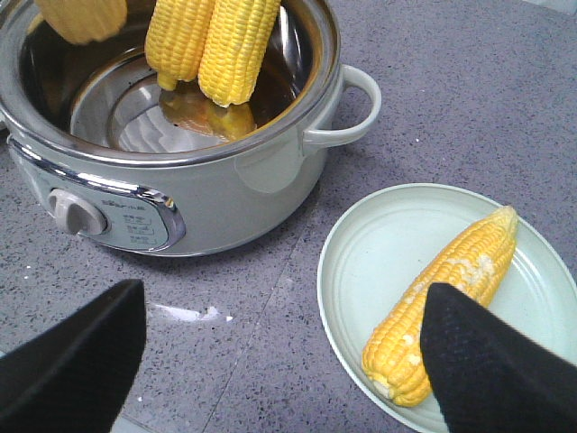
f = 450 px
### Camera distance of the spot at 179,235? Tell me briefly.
Depth: 300 millimetres.

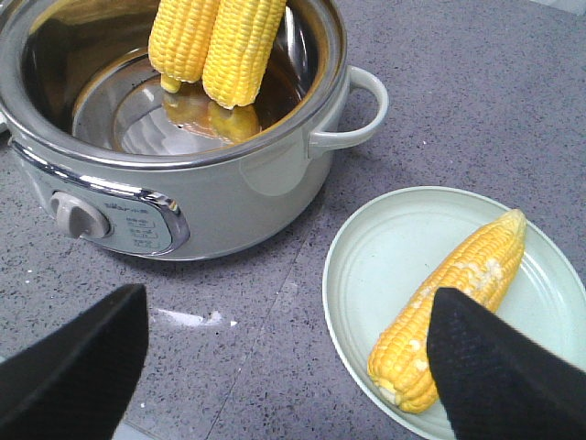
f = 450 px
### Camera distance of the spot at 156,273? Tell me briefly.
Depth: 361 millimetres.

